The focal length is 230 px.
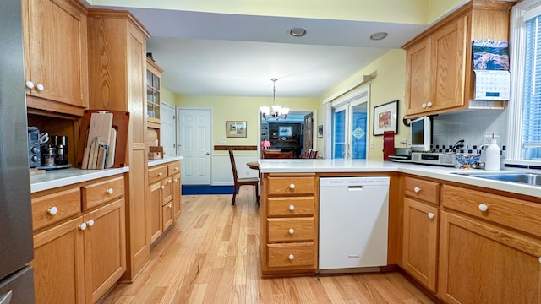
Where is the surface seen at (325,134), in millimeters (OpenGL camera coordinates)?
(1228, 390, -5156)

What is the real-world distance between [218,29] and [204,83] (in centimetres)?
264

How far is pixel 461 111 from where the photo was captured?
1797 mm

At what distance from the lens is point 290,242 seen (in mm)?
1778

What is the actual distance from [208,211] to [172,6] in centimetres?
278

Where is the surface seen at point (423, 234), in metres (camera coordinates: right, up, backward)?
(1.06, -0.57, -1.59)

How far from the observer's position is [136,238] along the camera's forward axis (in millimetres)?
1843

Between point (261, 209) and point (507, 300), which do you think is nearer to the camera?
point (507, 300)

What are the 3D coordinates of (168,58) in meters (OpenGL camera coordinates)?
(-1.39, 1.28, -3.13)

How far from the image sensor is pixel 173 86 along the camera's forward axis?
4.74 m

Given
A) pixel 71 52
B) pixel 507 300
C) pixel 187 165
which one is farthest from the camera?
pixel 187 165

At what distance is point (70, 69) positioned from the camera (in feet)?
5.06

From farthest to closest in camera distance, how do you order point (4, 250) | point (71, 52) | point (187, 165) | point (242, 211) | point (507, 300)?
point (187, 165) > point (242, 211) > point (71, 52) > point (507, 300) > point (4, 250)

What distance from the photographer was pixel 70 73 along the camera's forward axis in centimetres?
154

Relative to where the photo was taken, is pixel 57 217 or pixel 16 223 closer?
pixel 16 223

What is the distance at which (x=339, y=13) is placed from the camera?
1787 mm

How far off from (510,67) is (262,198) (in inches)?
80.5

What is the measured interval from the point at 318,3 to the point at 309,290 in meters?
2.17

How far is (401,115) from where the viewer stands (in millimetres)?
2627

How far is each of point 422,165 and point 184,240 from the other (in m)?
2.51

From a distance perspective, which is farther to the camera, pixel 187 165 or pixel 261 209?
pixel 187 165

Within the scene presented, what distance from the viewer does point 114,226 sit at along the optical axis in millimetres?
1565

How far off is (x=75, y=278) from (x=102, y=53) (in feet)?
4.88
